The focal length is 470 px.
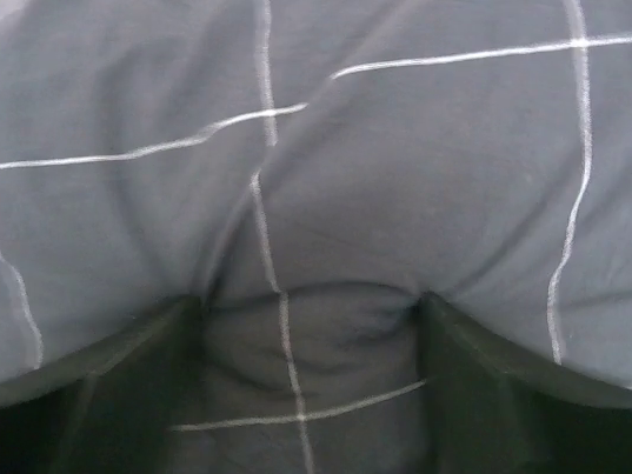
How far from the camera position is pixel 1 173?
0.449 feet

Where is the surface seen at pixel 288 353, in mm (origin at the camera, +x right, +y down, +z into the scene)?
(-8, 34, 133)

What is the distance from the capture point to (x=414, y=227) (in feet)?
0.424

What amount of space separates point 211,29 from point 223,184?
0.047 meters

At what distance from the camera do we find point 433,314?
125 millimetres

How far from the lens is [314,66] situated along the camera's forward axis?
0.134 meters

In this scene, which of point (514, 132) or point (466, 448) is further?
point (514, 132)

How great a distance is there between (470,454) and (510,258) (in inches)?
2.26

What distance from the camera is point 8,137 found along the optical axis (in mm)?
138

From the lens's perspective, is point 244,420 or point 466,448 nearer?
point 466,448

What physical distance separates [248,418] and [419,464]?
5.0 centimetres

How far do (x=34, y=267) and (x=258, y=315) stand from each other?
0.068 m

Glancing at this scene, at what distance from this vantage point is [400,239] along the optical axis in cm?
13.0

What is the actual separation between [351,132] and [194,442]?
0.328 ft

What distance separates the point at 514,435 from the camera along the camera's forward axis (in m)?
0.072

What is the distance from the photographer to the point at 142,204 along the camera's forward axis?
137 millimetres

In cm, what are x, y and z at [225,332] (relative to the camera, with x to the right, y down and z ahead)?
(-2.7, 2.8, 13.6)

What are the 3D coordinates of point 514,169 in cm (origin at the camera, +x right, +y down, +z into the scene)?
(5.5, -1.9, 12.7)

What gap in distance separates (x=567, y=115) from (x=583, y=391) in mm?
88

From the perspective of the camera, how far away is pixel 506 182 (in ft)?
0.417

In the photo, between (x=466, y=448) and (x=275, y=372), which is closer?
(x=466, y=448)
